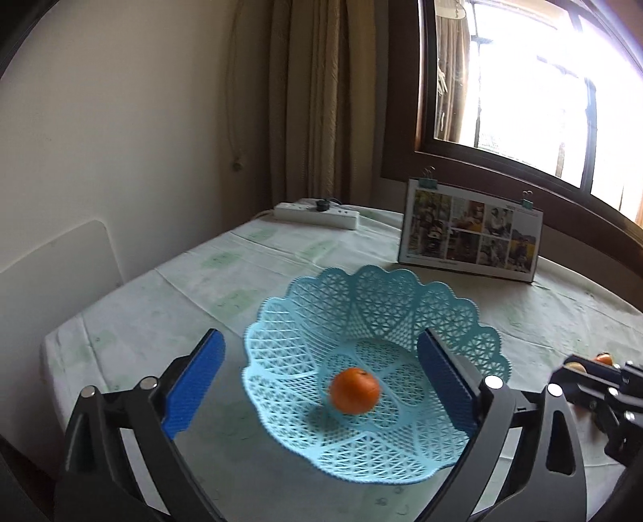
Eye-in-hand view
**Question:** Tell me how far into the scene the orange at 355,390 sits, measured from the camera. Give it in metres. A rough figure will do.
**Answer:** 0.16

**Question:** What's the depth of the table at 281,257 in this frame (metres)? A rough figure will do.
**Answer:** 0.40

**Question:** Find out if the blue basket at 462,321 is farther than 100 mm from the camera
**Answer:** Yes.

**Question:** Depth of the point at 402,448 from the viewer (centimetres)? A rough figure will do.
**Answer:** 13

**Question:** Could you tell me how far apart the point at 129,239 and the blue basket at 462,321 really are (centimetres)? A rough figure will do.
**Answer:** 74

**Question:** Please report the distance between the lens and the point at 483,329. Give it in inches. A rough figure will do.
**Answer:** 7

